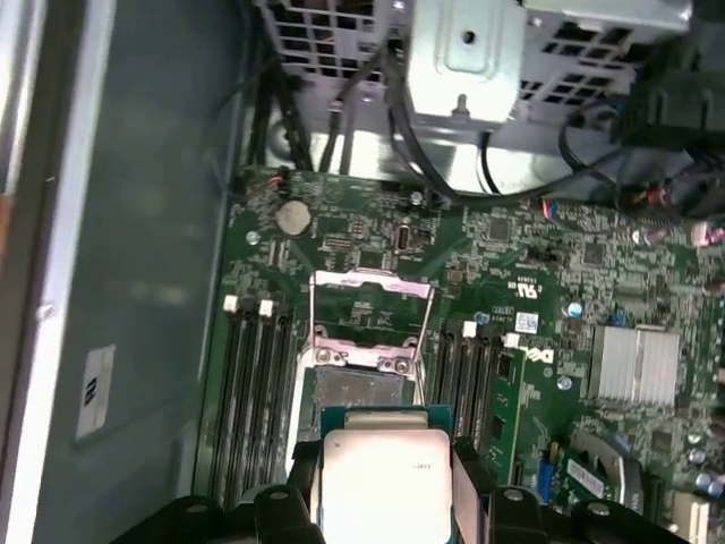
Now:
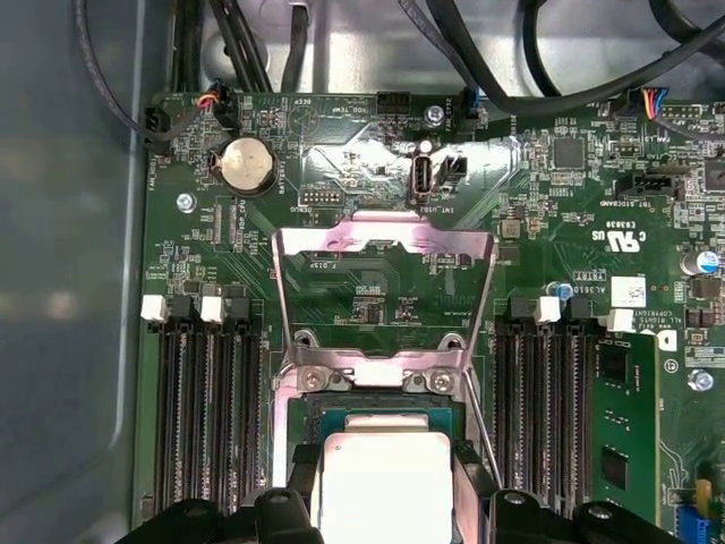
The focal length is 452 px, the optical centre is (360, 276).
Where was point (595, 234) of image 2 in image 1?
[510, 284]
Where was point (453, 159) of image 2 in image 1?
[422, 231]
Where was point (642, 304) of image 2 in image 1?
[534, 331]
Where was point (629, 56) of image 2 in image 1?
[549, 168]
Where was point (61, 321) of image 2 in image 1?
[184, 308]
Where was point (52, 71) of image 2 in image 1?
[196, 168]
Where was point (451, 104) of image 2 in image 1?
[427, 192]
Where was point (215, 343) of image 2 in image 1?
[264, 329]
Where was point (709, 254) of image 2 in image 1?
[576, 305]
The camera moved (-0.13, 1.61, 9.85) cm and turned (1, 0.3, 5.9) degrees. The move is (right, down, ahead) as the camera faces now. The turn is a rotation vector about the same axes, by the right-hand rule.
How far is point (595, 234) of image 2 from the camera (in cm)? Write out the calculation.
Match in image 1: (510, 284)
Lens distortion: small
Without the rotation = (510, 284) rotated by (-1, -0.3, -5.9) degrees = (508, 277)
Disparity in x = 508 − 595 = -87 px
Pixels from centre = 508 − 360 = 148 px
Depth = (focal length × move right − pixels from centre × move ahead) / disparity = (452 × (-0.13) − 148 × 9.85) / (-87) = (-58.76 − 1457.8) / (-87) = -1516.56 / (-87) = 17.4 cm
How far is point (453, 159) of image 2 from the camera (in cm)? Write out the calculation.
Match in image 1: (422, 231)
Lens distortion: small
Without the rotation = (422, 231) rotated by (-1, -0.3, -5.9) degrees = (415, 233)
Disparity in y = 233 − 159 = 74 px
Pixels from centre = 233 − 276 = -43 px
Depth = (focal length × move down − pixels from centre × move ahead) / disparity = (452 × 1.61 − (-43) × 9.85) / 74 = (727.72 − (-423.55)) / 74 = 1151.27 / 74 = 15.6 cm
